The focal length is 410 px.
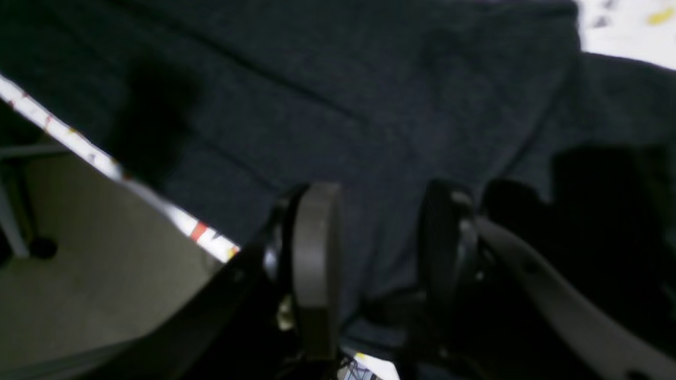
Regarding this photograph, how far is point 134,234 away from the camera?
131.5 centimetres

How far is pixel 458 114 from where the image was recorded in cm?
21.1

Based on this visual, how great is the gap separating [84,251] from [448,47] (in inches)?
58.07

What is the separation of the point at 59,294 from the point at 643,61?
1.652m

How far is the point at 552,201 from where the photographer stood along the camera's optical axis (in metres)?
0.189

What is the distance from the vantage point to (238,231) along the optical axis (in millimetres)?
259

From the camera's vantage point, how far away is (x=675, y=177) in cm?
17.0

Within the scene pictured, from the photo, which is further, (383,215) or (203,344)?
(383,215)

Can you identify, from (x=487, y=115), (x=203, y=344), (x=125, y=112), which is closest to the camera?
(x=203, y=344)

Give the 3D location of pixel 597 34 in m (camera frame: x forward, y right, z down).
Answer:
(0.198, 0.129, -0.077)

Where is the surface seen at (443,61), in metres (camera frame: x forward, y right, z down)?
(0.219, 0.056, -0.068)

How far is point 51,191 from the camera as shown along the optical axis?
147.2cm

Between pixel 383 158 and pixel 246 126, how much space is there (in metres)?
0.093

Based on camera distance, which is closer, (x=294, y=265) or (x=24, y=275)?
(x=294, y=265)

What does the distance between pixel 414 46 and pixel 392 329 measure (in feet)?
0.502

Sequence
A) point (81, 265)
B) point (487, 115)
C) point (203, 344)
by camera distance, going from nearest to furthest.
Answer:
point (203, 344) → point (487, 115) → point (81, 265)

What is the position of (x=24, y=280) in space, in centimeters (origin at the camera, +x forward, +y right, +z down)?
(146.6, -105.0, 30.9)

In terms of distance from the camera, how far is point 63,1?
14.28 inches

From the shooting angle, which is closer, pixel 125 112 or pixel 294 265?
pixel 294 265

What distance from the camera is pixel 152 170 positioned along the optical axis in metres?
0.296

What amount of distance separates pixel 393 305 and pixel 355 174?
0.075m

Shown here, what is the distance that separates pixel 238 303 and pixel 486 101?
0.572ft

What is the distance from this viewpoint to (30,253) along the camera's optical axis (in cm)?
145.0
